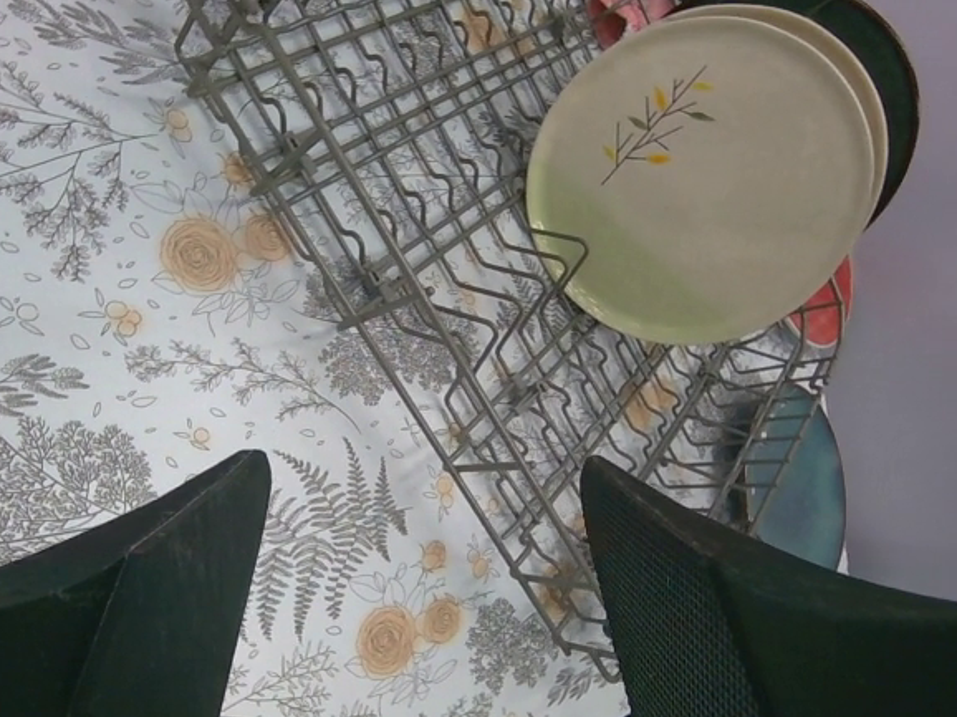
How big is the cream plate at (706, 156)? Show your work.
Actual size ≈ 20.8 cm
Opposite edges: (627, 38), (777, 318)
Size in pixels = √((777 - 627)² + (318 - 38)²) = 318 px
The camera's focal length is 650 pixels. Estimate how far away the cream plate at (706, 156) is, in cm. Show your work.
Depth = focal length · actual size / size in pixels = 650 · 20.8 / 318 = 42.5 cm
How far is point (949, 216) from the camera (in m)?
0.700
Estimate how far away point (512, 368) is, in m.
0.456
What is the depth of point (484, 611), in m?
0.419
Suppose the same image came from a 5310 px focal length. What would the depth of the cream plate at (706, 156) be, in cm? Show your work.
Depth = focal length · actual size / size in pixels = 5310 · 20.8 / 318 = 347.3 cm
